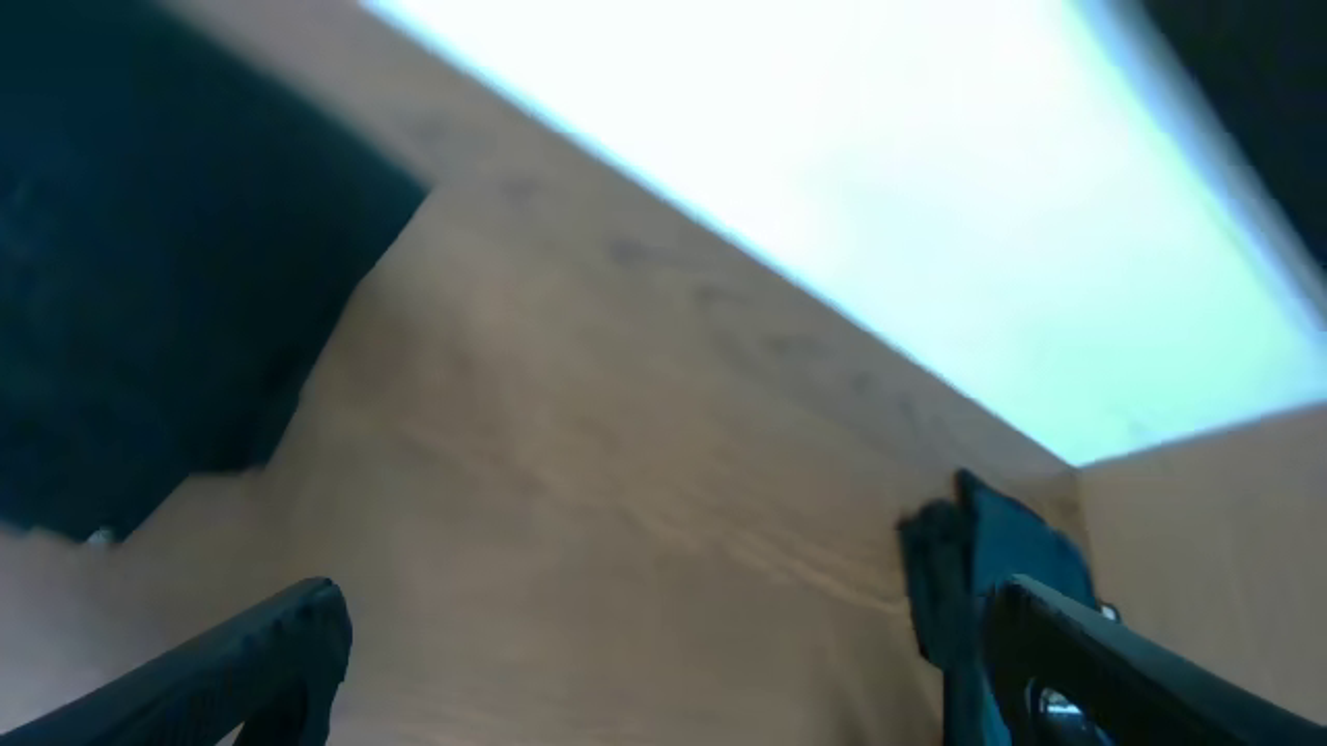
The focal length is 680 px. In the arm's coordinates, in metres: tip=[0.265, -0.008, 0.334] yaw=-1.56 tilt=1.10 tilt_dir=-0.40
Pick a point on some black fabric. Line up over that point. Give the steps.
Black fabric: pixel (204, 214)
Going straight down, the gripper lands at: (234, 701)
Gap right in the picture ≈ -0.086 m
Gap up in the picture ≈ 0.213 m
Picture right, in the arm's axes = (cos(yaw), sin(yaw)) = (cos(-1.56), sin(-1.56)) = (0.011, -1.000)
Picture up, in the arm's axes = (-sin(yaw), cos(yaw)) = (1.000, 0.011)
Move = gap right × picture right + gap up × picture up = -0.086 × (0.011, -1.000) + 0.213 × (1.000, 0.011) = (0.212, 0.088) m
Target = tip + move = (0.265, -0.008) + (0.212, 0.088) = (0.477, 0.080) m
Length of the move = √(0.212² + 0.088²) = 0.230 m
Already lined up (within 0.02 m)? 0.230 ≥ 0.02, so no
